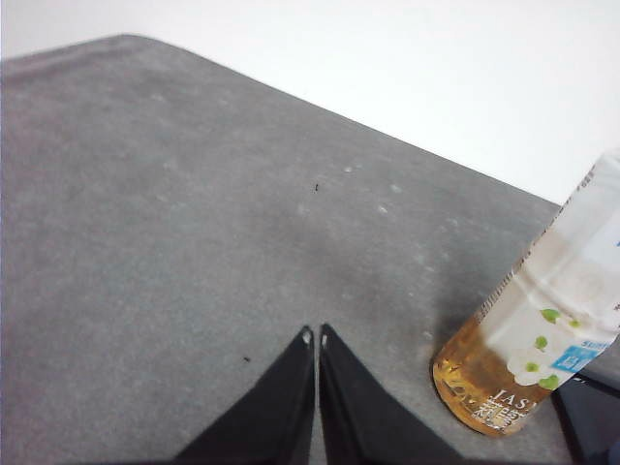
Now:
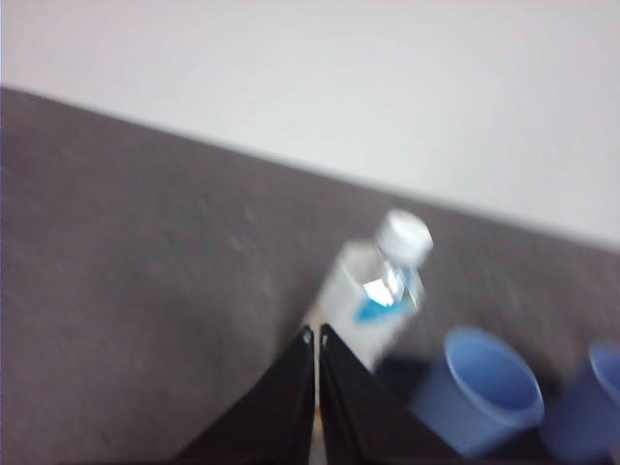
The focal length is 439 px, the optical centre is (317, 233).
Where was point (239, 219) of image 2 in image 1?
[385, 188]
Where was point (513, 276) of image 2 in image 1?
out of view
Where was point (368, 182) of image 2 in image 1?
[521, 184]
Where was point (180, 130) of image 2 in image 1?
[325, 103]
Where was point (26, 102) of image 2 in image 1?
[186, 56]
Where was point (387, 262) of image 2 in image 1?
out of view
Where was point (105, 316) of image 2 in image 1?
[250, 241]
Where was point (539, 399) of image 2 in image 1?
out of view
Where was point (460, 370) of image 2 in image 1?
out of view
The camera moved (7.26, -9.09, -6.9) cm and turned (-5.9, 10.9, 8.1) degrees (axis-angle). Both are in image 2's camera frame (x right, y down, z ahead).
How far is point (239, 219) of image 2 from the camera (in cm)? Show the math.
In image 1: (385, 188)
Lens distortion: small
Without the rotation = (385, 188) rotated by (5.9, -10.9, -8.1) degrees = (291, 139)
Parallax in y = 139 - 219 = -80 px
Pixels from centre = 139 - 233 = -94 px
Depth = (focal length × move down - pixels from centre × move ahead) / parallax = (439 × (-9.09) - (-94) × (-6.9)) / (-80) = (-3990.51 - 648.6) / (-80) = -4639.11 / (-80) = 58.0 cm
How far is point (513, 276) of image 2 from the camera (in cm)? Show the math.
In image 1: out of view, so can't triangulate
Depth by eye ≈ 70.6 cm
